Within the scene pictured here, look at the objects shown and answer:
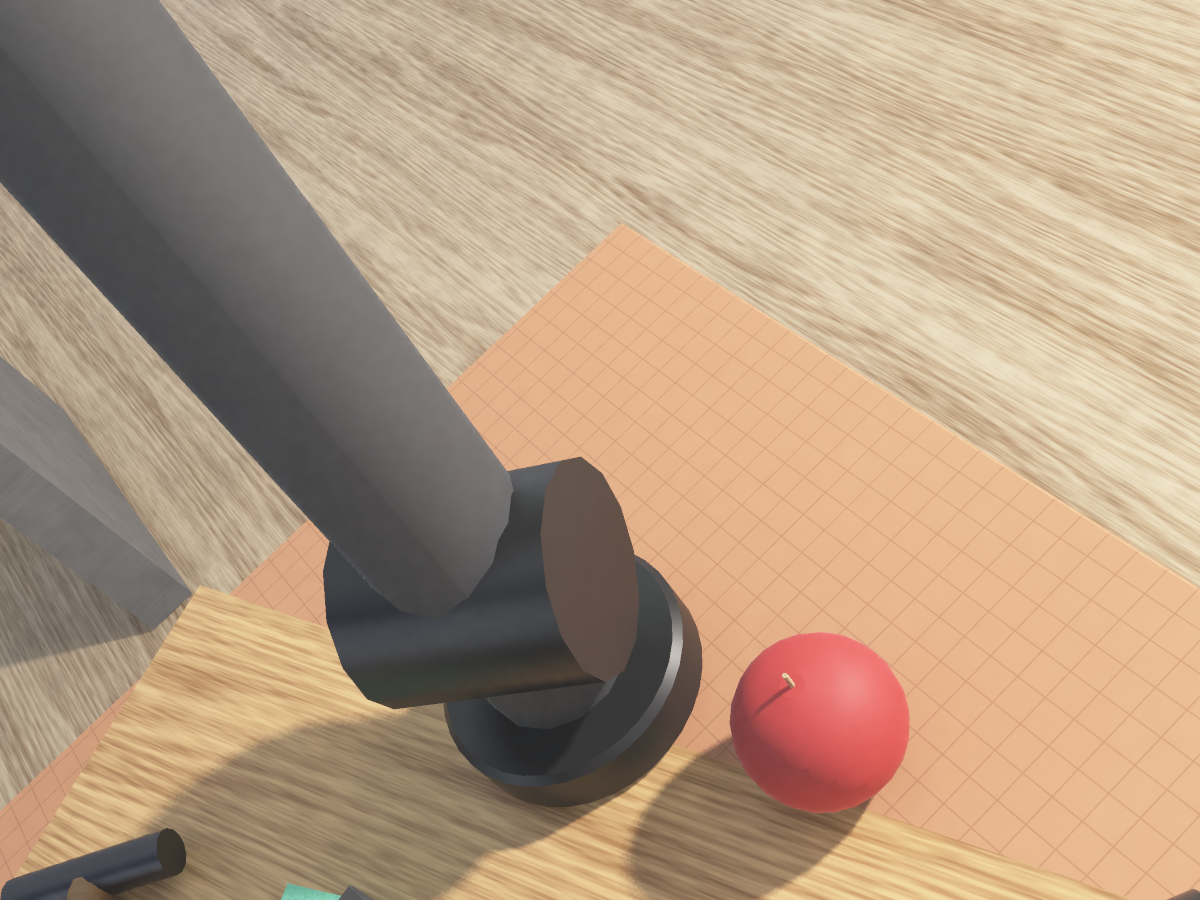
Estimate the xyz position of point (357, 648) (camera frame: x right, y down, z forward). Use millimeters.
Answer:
(-113, 92, 688)

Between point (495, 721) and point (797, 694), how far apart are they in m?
0.184

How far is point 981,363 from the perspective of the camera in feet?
5.140

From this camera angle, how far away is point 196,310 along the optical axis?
1.751ft

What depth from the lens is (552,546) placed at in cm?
65.8

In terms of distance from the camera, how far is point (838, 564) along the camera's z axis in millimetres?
772

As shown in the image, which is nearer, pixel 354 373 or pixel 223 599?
pixel 354 373

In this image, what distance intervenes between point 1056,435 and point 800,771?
3.024ft

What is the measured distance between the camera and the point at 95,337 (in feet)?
7.654

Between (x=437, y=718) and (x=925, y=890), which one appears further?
(x=437, y=718)

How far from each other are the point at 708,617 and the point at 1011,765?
0.182 meters

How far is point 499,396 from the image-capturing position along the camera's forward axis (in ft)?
3.133

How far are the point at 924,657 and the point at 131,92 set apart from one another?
0.448 metres

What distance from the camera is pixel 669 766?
74.7 centimetres

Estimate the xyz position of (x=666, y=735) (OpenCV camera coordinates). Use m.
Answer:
(0.033, 0.143, 0.742)

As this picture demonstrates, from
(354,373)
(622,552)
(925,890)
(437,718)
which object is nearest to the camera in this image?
(354,373)

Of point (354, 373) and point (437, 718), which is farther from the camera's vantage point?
point (437, 718)

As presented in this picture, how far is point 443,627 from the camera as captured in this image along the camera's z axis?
0.669 meters

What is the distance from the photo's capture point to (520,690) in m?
0.696

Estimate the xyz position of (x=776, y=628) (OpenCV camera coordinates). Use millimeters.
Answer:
(91, 93, 766)

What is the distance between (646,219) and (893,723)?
4.409ft

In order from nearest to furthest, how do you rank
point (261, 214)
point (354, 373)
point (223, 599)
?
point (261, 214), point (354, 373), point (223, 599)

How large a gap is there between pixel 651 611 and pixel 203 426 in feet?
4.758
